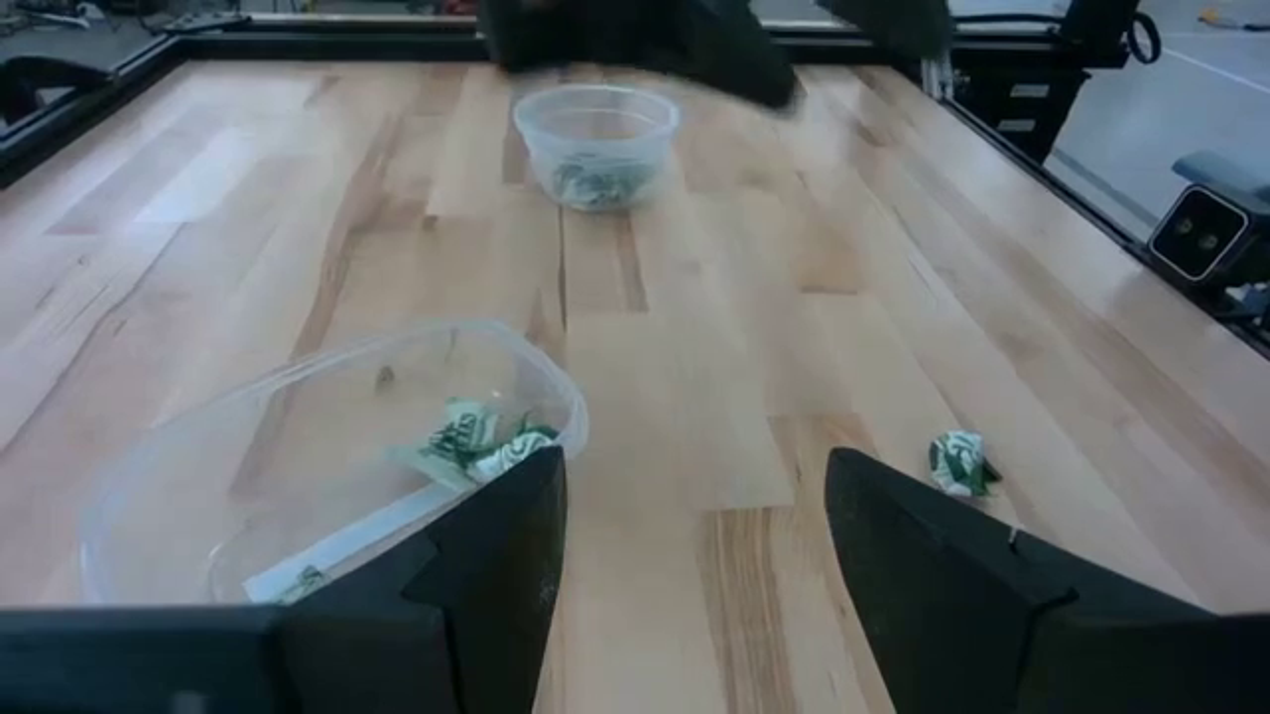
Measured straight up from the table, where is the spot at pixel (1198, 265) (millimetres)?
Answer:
21
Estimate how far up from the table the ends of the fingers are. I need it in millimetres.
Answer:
116
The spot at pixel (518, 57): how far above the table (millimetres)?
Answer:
135
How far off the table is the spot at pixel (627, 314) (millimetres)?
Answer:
0
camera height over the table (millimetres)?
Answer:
202
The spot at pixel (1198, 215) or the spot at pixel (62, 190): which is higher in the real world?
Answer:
spot at pixel (1198, 215)
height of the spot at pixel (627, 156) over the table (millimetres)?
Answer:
39
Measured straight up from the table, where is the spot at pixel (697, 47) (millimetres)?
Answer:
148
